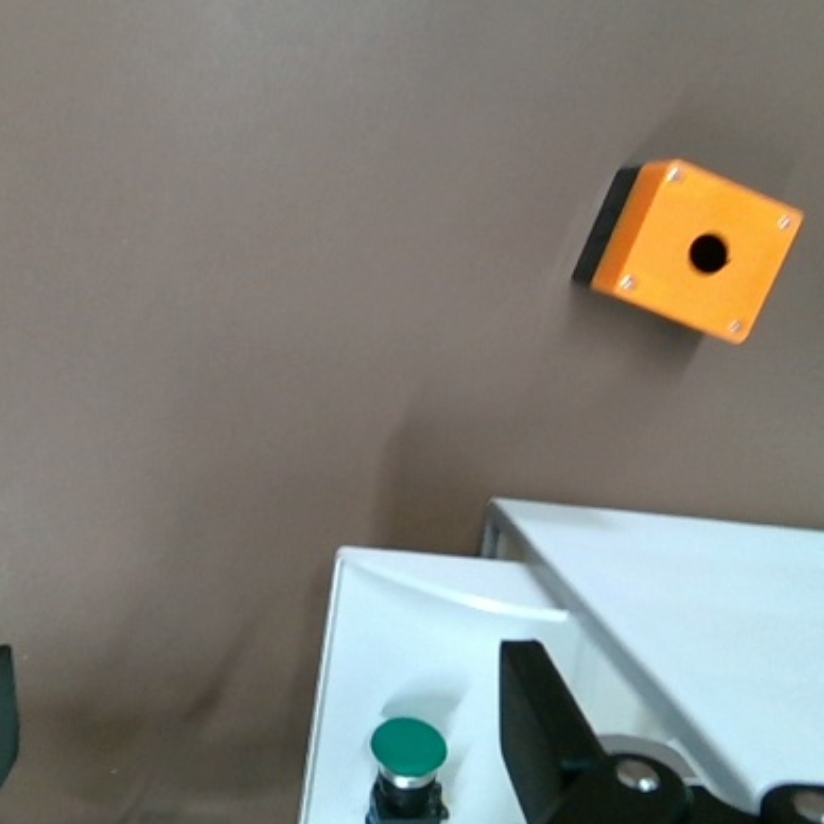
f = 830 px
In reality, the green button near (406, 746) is 3.8 cm wide.
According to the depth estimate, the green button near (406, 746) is 42.9 cm from the camera.
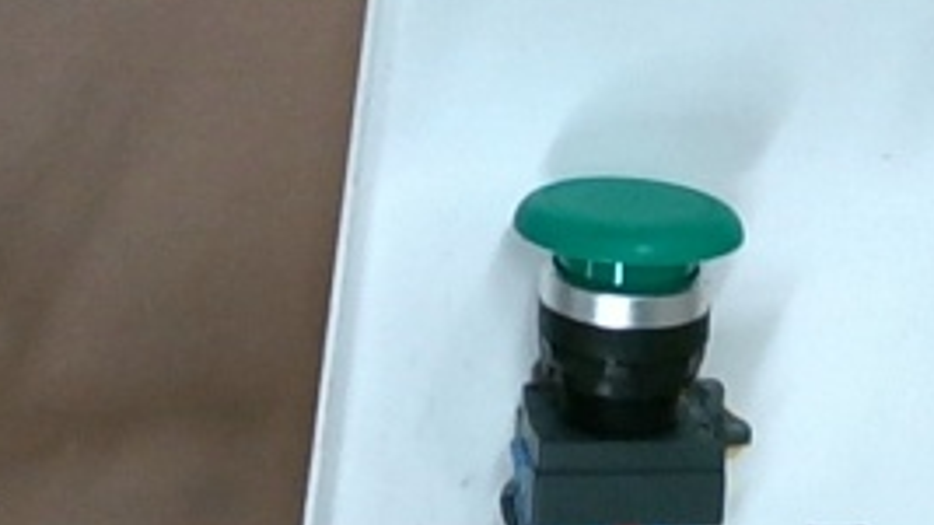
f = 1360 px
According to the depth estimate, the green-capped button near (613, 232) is 22.0 cm from the camera.
